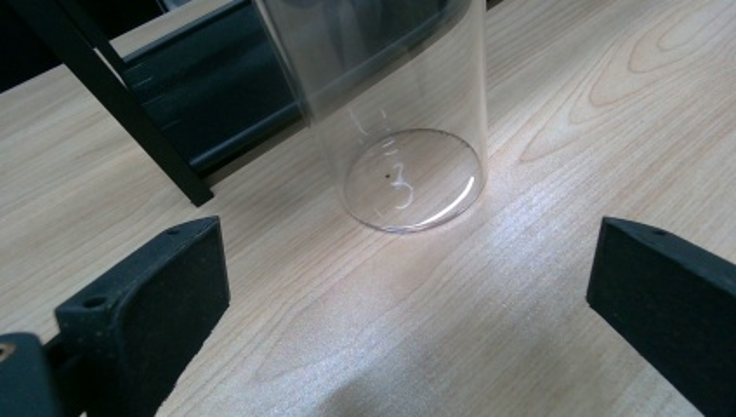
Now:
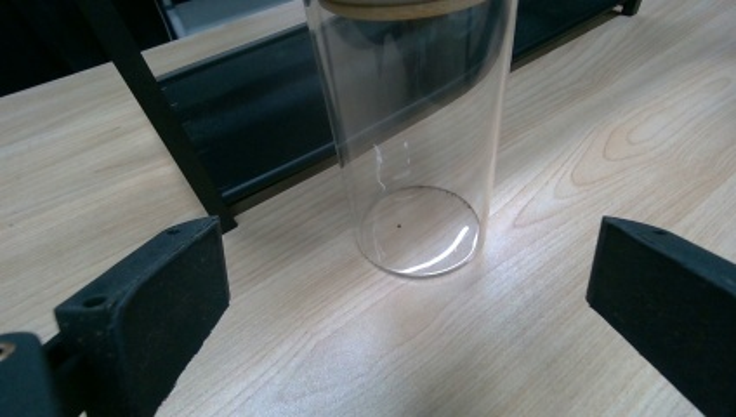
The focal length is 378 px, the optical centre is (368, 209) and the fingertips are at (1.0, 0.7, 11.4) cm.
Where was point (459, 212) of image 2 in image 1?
[456, 153]
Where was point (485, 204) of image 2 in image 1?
[480, 145]
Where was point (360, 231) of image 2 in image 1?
[343, 187]
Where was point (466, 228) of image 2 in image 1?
[464, 170]
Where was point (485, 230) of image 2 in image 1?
[486, 169]
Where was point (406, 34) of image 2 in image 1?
out of view
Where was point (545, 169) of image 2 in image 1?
[557, 93]
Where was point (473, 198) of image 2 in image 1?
[471, 136]
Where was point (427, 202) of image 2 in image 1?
[419, 146]
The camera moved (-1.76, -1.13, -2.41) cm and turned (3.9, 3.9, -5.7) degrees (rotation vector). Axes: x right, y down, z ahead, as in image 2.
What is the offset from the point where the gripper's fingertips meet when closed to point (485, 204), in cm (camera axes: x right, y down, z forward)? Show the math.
Match in image 1: (480, 145)
Lens distortion: small
With the camera's turn undone = (480, 145) rotated by (-3.9, -3.9, 5.7) degrees = (456, 182)
Parallax in x = 456 − 485 = -29 px
Pixels from centre = 456 − 368 = 88 px
Depth = (focal length × move right − pixels from centre × move ahead) / parallax = (378 × (-1.76) − 88 × (-2.41)) / (-29) = (-665.28 − (-212.08)) / (-29) = -453.2 / (-29) = 15.6 cm
Right of the camera = (x − centre x) × depth / focal length = (485 − 368) × 15.6 / 378 = 4.8 cm
Down from the camera = (y − centre y) × depth / focal length = (204 − 209) × 15.6 / 378 = -0.2 cm
Offset = (right, down, depth) − fingertips = (4.8, -0.2, 15.6) − (1.0, 0.7, 11.4) = (3.8, -0.9, 4.2) cm
Between the fingers? no
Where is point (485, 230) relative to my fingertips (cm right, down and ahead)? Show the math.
Match in image 1: (486, 169)
Lens distortion: small
With the camera's turn undone = (486, 169) rotated by (-3.9, -3.9, 5.7) degrees = (460, 206)
Parallax in x = 460 − 485 = -25 px
Pixels from centre = 460 − 368 = 92 px
Depth = (focal length × move right − pixels from centre × move ahead) / parallax = (378 × (-1.76) − 92 × (-2.41)) / (-25) = (-665.28 − (-221.72)) / (-25) = -443.56 / (-25) = 17.7 cm
Right of the camera = (x − centre x) × depth / focal length = (485 − 368) × 17.7 / 378 = 5.5 cm
Down from the camera = (y − centre y) × depth / focal length = (230 − 209) × 17.7 / 378 = 1.0 cm
Offset = (right, down, depth) − fingertips = (5.5, 1.0, 17.7) − (1.0, 0.7, 11.4) = (4.5, 0.3, 6.3) cm
Between the fingers? no
